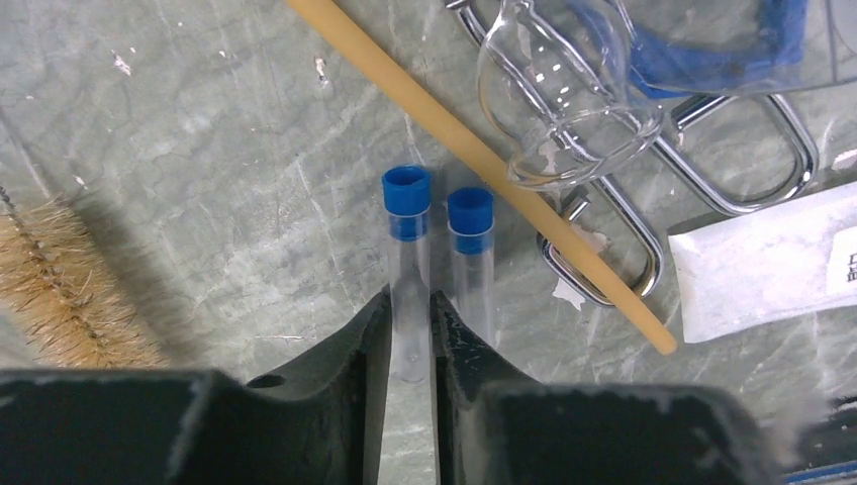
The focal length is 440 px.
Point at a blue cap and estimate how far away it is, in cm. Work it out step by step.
Position in the image: (468, 202)
Edge pixels: (470, 188), (470, 254)
Span in the image = 254 - 188 = 66 px
Actual span ≈ 2.0 cm
Distance from the camera = focal length × actual span / span in the image = 440 × 2.0 / 66 = 13.3 cm
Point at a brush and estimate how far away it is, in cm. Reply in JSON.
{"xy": [76, 317], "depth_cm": 12.5}
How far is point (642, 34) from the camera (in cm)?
10.4
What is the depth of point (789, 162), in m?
0.126
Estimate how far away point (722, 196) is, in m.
0.131
